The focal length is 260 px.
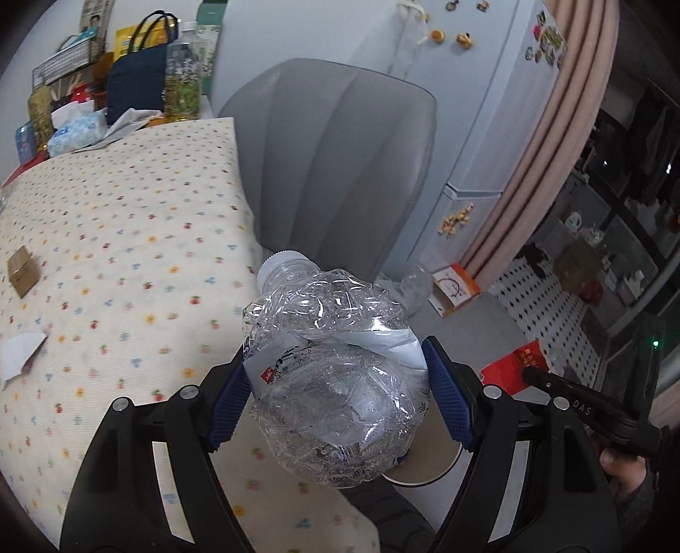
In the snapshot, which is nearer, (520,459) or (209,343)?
(209,343)

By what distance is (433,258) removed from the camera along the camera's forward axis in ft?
3.72

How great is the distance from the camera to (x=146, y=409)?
60mm

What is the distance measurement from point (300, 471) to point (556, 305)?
2.29m

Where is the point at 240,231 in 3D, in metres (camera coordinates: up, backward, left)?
(0.039, -0.232, 0.093)

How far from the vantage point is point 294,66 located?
1.443ft

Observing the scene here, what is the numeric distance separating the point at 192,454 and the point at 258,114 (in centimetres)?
58.5

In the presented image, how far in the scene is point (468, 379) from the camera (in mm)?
79

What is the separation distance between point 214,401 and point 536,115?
1.29m

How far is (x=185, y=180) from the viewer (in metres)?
0.26

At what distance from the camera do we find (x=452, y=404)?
0.246 ft

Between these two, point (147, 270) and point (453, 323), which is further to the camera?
point (453, 323)

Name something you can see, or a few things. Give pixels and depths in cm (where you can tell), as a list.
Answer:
- dotted cloth (127, 255): 17.2 cm
- crushed clear plastic bottle (335, 374)
- small cardboard box (23, 272)

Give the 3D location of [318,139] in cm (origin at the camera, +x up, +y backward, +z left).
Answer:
(26.6, -47.6, 4.3)

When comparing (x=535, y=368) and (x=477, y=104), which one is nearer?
(x=535, y=368)

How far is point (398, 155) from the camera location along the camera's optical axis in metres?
0.36

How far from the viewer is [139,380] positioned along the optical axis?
0.12 m

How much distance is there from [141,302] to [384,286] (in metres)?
0.89
